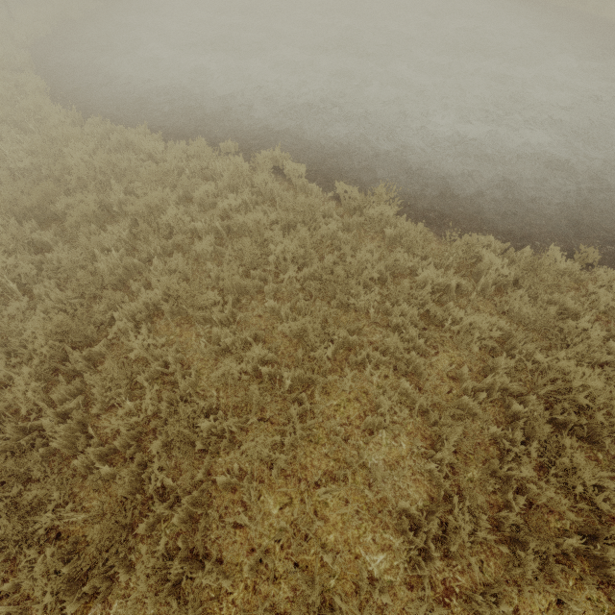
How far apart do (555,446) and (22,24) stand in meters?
21.7

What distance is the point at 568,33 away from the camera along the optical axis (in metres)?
12.5

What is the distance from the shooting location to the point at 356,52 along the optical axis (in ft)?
38.5

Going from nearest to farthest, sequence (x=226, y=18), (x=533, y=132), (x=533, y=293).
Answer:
1. (x=533, y=293)
2. (x=533, y=132)
3. (x=226, y=18)

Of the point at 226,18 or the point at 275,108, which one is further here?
the point at 226,18

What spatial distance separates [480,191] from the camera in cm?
658

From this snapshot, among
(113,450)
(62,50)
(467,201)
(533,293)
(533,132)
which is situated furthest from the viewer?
(62,50)

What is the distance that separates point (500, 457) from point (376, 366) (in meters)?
1.73

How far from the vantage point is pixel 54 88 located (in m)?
9.77

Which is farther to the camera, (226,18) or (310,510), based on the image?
(226,18)

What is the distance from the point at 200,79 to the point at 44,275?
8.88 meters

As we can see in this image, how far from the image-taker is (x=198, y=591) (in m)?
2.96

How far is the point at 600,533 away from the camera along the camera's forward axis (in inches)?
117

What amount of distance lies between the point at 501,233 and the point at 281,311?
178 inches

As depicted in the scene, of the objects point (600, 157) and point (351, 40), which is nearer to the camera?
point (600, 157)

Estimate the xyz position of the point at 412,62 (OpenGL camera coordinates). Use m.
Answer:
(3.79, 8.81, -11.08)

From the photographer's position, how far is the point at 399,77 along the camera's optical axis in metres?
10.3

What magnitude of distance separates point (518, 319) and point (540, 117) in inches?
298

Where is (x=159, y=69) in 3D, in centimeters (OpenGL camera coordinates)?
(-520, 833, -1077)

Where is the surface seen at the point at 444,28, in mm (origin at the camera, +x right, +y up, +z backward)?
(5911, 12050, -13273)

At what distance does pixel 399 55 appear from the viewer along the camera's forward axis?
1153 centimetres

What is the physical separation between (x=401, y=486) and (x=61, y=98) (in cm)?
1335

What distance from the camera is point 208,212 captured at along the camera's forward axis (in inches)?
215
